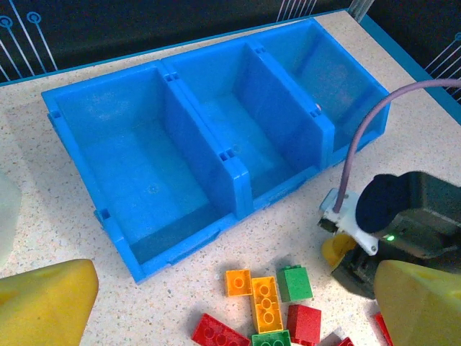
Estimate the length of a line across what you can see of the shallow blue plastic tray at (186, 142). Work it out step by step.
Physical span ≈ 24.3 cm
Opposite edges: (189, 52), (267, 205)
Apparent span = √((267 − 189)² + (205 − 52)²) = 172 px
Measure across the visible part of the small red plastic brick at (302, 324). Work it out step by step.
Physical span ≈ 4.1 cm
Opposite edges: (286, 324), (319, 326)
Apparent span = √((319 − 286)² + (326 − 324)²) = 33 px
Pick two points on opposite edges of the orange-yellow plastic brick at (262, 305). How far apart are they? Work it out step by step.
Physical span ≈ 3.5 cm
Opposite edges: (252, 307), (278, 302)
Apparent span = √((278 − 252)² + (307 − 302)²) = 26 px
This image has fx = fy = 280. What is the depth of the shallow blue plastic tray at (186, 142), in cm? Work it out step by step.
Distance from the camera = focal length × physical span ÷ apparent span = 280 × 24.3 ÷ 172 = 39.6 cm
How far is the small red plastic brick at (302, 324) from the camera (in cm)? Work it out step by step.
Distance from the camera = focal length × physical span ÷ apparent span = 280 × 4.1 ÷ 33 = 34.8 cm
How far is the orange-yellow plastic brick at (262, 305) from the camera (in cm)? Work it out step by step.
Distance from the camera = focal length × physical span ÷ apparent span = 280 × 3.5 ÷ 26 = 37.7 cm
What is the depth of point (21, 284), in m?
0.07
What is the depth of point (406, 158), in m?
0.55
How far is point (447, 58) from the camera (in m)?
0.67
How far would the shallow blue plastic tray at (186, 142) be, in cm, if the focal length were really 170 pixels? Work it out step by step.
Distance from the camera = focal length × physical span ÷ apparent span = 170 × 24.3 ÷ 172 = 24.0 cm
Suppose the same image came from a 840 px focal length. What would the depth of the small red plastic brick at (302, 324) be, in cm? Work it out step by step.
Distance from the camera = focal length × physical span ÷ apparent span = 840 × 4.1 ÷ 33 = 104.4 cm
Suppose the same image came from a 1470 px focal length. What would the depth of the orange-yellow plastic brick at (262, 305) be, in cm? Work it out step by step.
Distance from the camera = focal length × physical span ÷ apparent span = 1470 × 3.5 ÷ 26 = 197.9 cm
